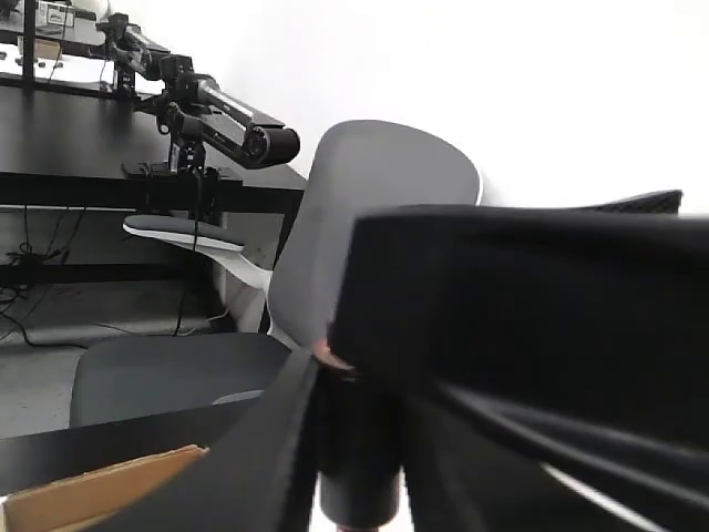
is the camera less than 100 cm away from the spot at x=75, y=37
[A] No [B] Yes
A
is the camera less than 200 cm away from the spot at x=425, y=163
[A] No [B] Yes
B
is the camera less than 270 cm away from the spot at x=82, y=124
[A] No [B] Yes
B
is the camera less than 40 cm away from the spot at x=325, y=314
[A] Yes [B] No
B
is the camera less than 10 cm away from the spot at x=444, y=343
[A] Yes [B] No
A
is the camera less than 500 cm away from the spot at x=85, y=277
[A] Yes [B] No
A
